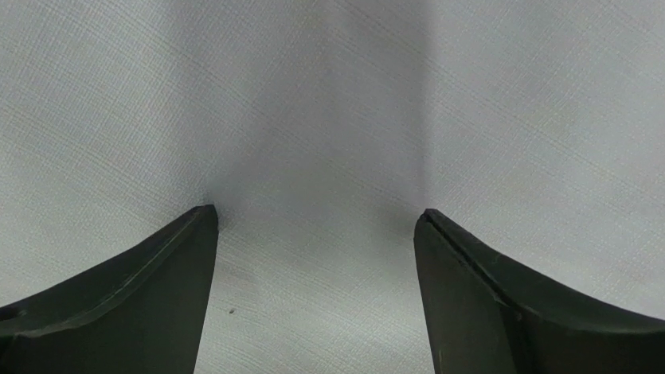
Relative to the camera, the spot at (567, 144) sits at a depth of 152 millimetres.
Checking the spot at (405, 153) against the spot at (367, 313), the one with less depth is the spot at (405, 153).
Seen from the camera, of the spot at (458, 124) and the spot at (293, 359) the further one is the spot at (293, 359).
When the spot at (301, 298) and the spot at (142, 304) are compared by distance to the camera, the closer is the spot at (142, 304).
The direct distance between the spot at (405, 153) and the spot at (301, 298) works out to 58 millimetres.
